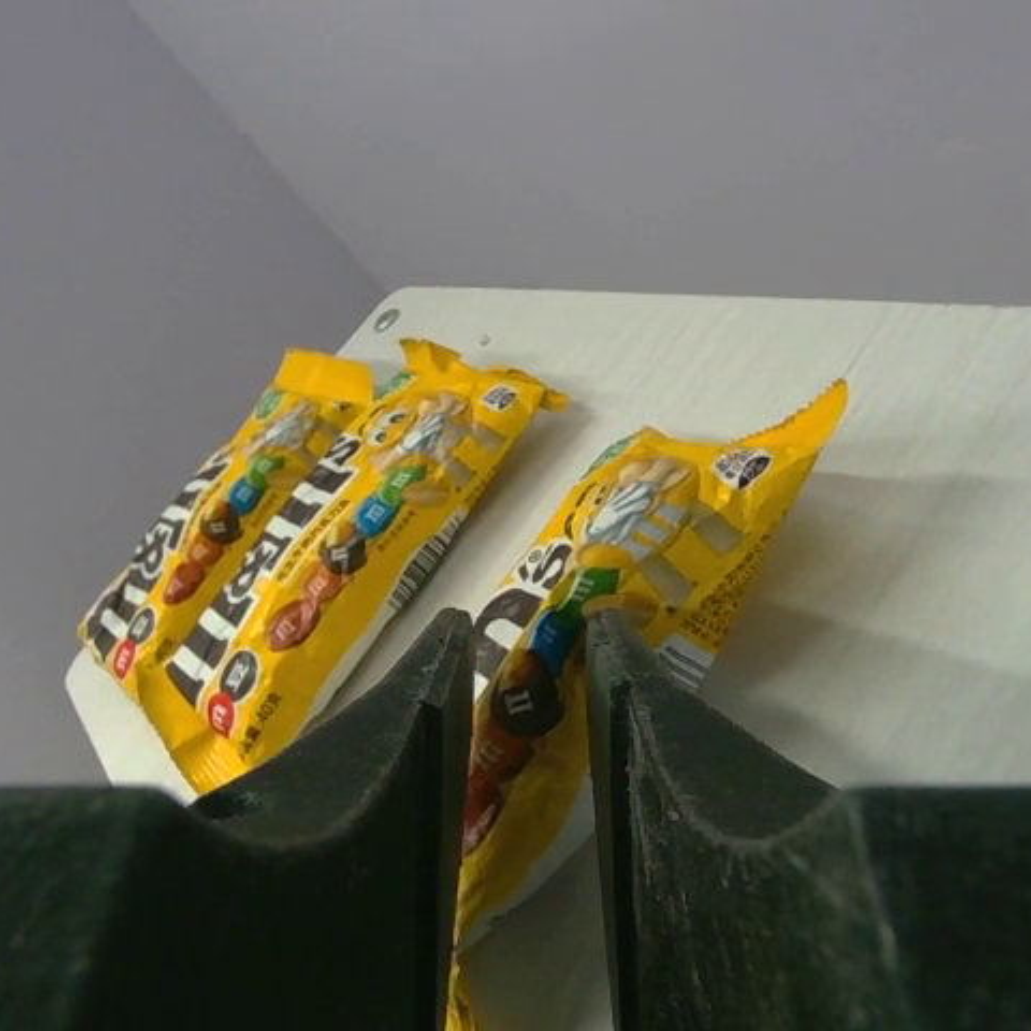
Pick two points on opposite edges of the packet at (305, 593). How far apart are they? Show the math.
Real size ≈ 12.1 cm
Opposite edges: (172, 755), (490, 370)
Size in pixels = √((490 − 172)² + (755 − 370)²) = 499 px
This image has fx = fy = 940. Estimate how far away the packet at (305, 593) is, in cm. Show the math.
Depth = focal length × real size / size in pixels = 940 × 12.1 / 499 = 22.8 cm
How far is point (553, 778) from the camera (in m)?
0.14
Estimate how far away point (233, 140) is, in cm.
62.9
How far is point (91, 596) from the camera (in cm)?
63.5
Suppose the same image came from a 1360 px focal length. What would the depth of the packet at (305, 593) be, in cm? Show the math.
Depth = focal length × real size / size in pixels = 1360 × 12.1 / 499 = 33.0 cm
